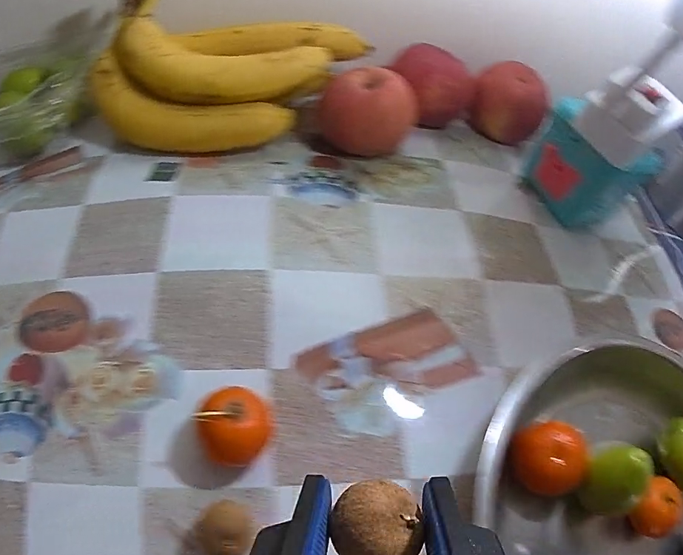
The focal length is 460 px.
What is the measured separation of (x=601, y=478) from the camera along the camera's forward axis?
0.180 metres

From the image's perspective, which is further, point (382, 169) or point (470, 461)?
point (382, 169)

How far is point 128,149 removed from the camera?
0.315 m

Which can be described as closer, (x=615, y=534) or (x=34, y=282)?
(x=615, y=534)

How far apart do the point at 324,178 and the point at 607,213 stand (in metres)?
0.233

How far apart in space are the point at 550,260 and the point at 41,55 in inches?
19.21

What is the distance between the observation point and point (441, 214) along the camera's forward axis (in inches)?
12.27

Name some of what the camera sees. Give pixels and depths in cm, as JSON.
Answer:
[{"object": "round stainless steel bowl", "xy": [519, 411], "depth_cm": 20.3}, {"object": "short stalk", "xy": [231, 413], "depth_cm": 18.2}]

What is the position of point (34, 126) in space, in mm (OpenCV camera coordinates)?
(-235, -129, 281)

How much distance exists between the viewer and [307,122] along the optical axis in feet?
1.181

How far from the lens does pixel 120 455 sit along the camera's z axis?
0.190m

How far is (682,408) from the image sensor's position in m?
0.236

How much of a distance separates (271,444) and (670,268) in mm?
368

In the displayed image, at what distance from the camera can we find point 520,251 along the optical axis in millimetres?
305

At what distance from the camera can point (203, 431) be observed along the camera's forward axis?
17.9 centimetres

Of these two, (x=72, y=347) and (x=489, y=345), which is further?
(x=489, y=345)

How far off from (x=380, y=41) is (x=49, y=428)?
39.7 centimetres

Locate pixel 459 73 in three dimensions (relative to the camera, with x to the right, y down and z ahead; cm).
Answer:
(9.5, -17.7, 35.0)
